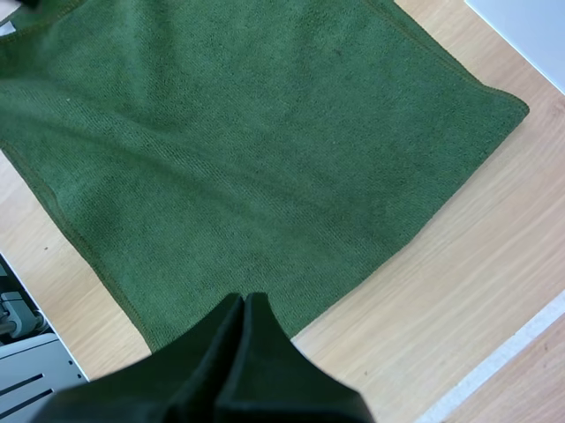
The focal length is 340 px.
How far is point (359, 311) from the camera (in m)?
0.268
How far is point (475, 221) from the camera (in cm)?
26.9
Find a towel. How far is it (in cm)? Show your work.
Location: (248, 150)
Opposite edges: (20, 175), (470, 175)
Span in the image = 470 − 20 = 450 px
Physical span ≈ 38.2 cm
Distance = focal length × physical span ÷ span in the image = 340 × 38.2 ÷ 450 = 28.9 cm
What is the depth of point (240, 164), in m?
0.287
